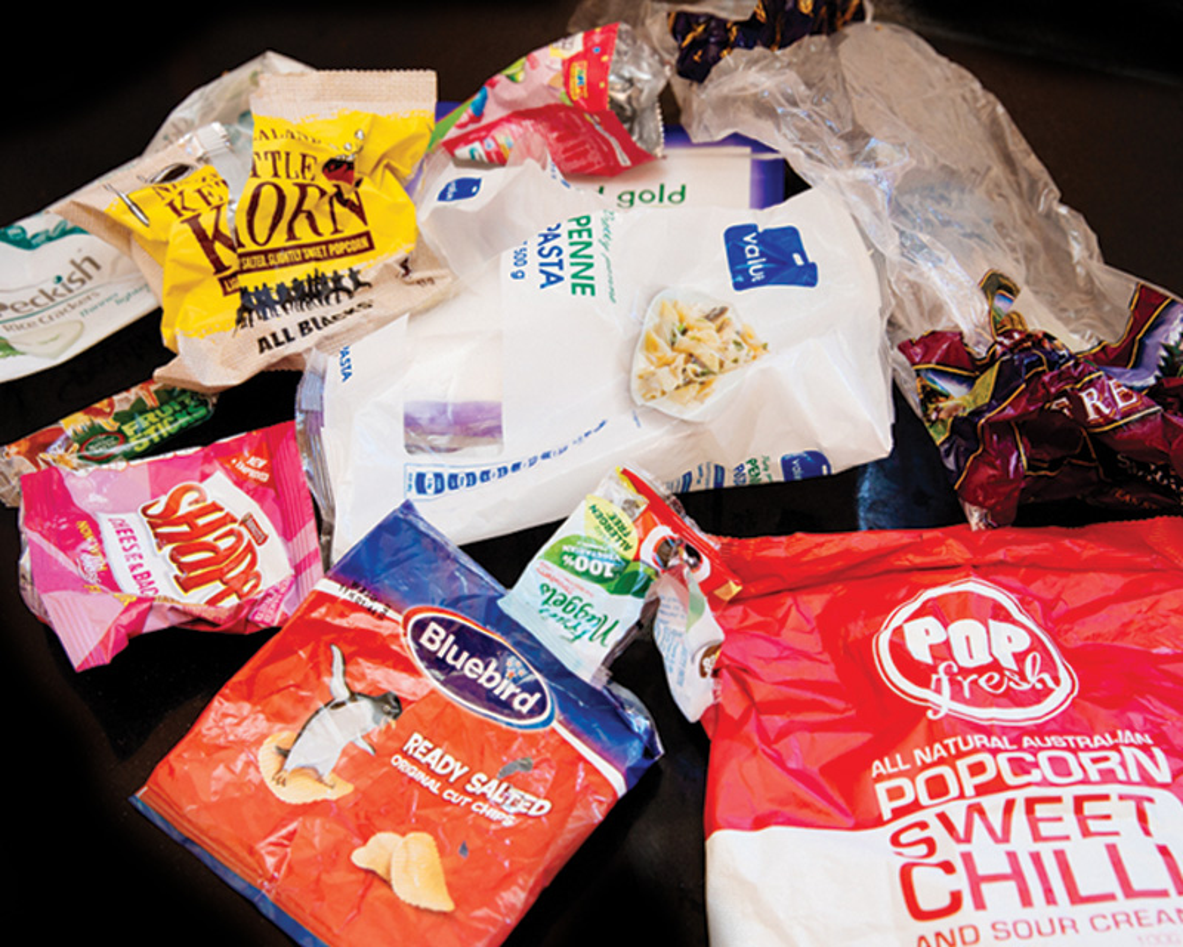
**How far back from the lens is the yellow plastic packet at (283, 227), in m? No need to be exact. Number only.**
0.50

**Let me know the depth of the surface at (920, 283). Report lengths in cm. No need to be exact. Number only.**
50

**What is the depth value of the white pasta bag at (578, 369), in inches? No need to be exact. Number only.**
19

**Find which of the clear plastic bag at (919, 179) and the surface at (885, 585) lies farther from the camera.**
clear plastic bag at (919, 179)

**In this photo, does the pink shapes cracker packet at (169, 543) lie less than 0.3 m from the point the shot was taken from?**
no

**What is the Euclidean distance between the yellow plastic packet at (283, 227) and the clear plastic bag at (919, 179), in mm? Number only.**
281

